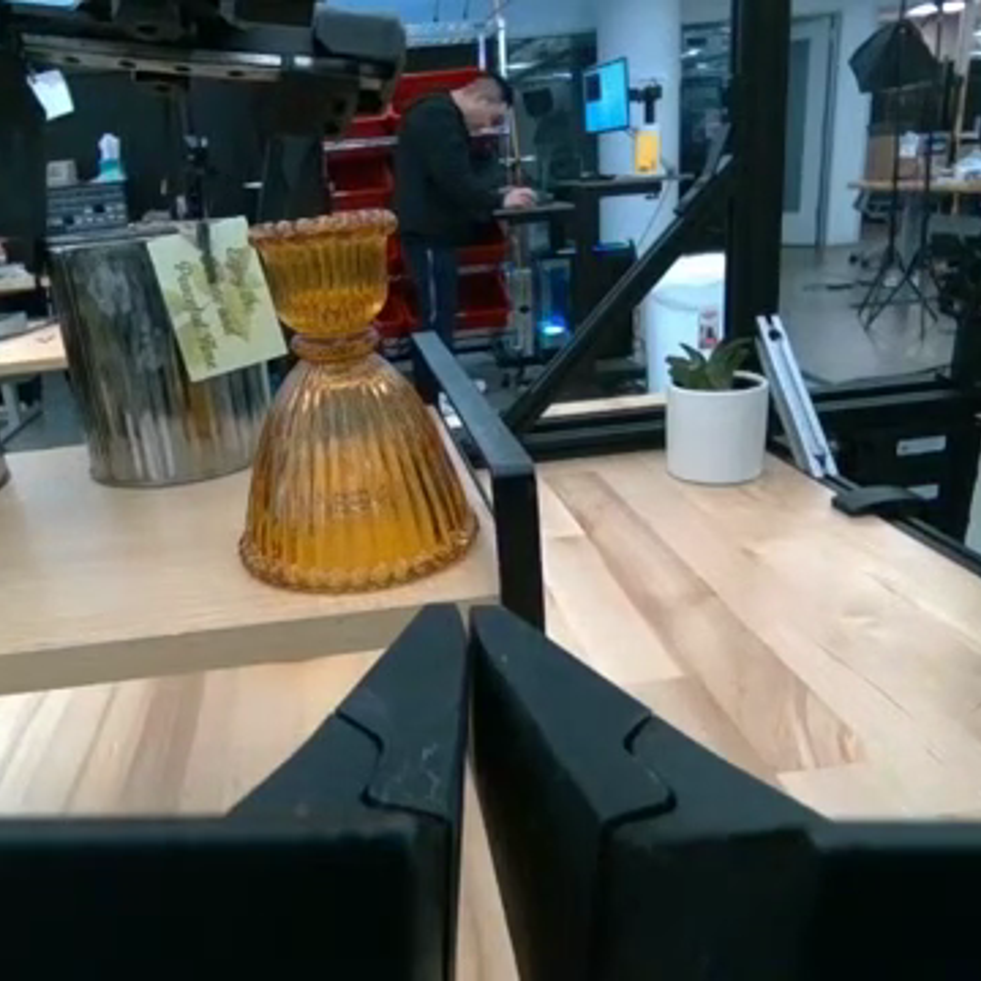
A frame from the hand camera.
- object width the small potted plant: 0.075 m
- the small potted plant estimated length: 0.108 m
